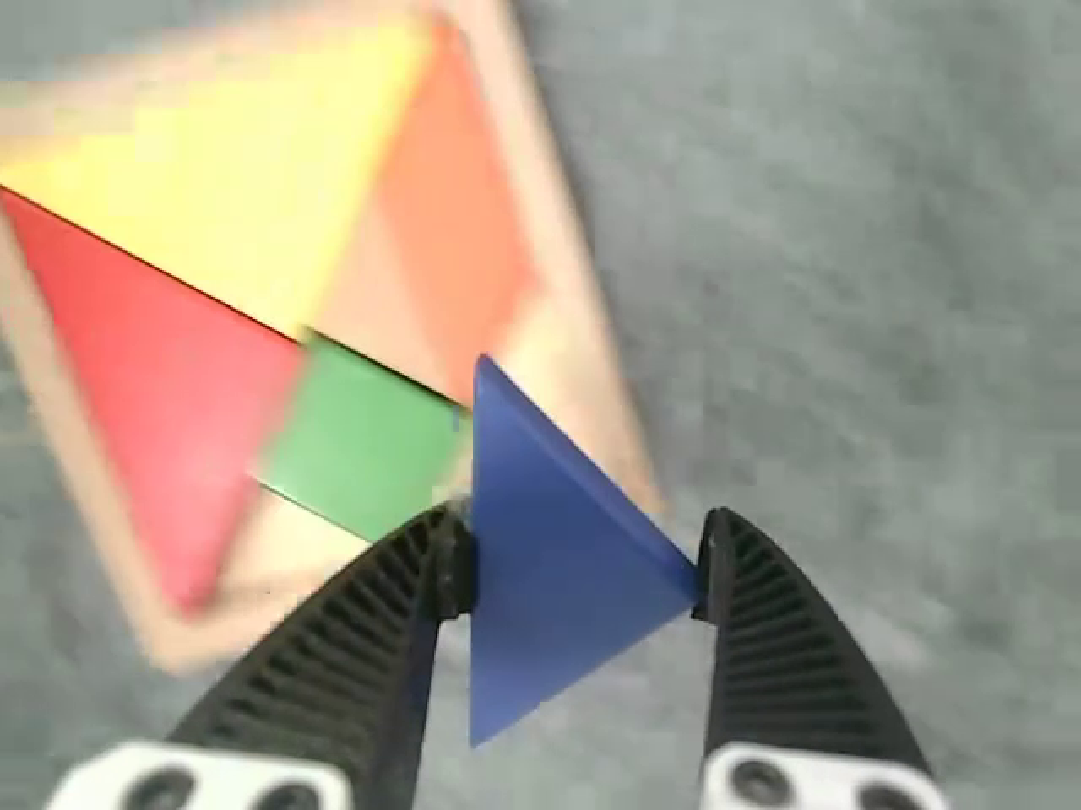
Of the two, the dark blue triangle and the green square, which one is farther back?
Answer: the green square
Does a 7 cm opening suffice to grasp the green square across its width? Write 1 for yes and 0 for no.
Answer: 1
